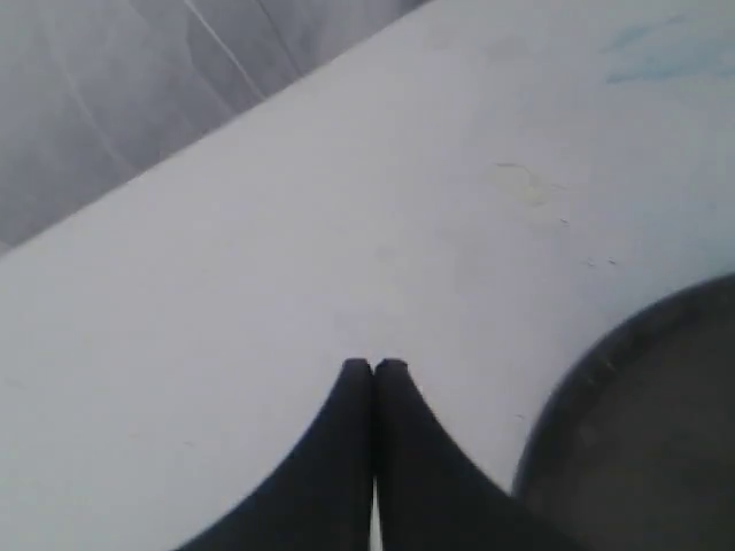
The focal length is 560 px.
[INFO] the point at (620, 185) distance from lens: 31.1 cm
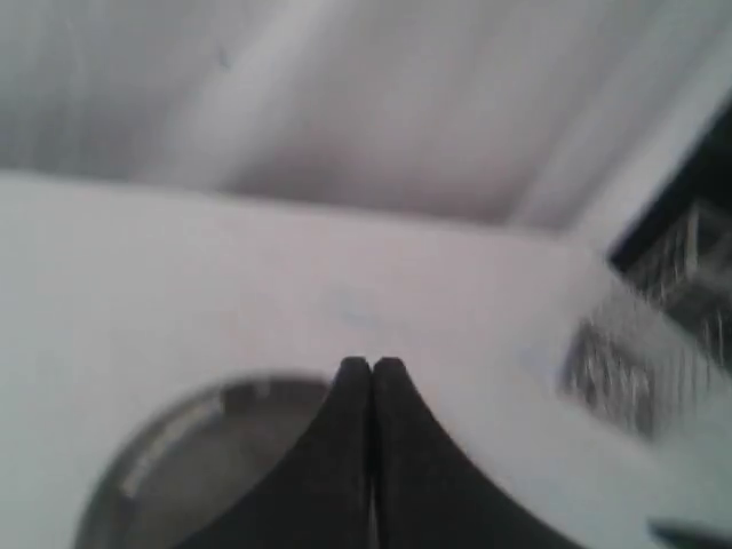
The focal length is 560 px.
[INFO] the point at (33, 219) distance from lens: 53.2 cm
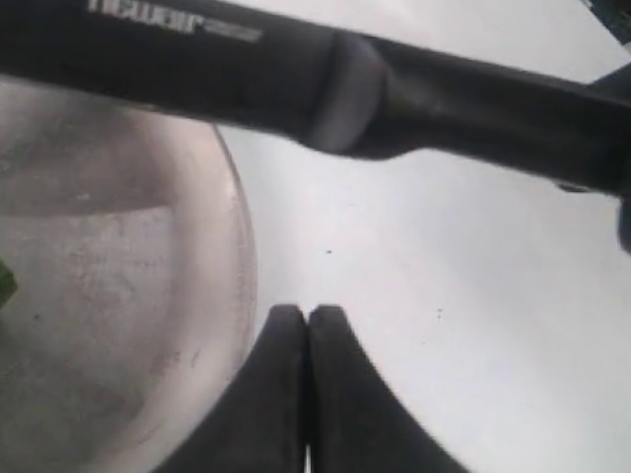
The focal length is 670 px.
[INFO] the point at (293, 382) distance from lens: 9.1 cm
